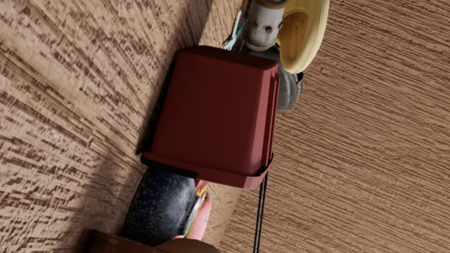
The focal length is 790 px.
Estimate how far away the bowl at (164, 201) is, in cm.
86.8
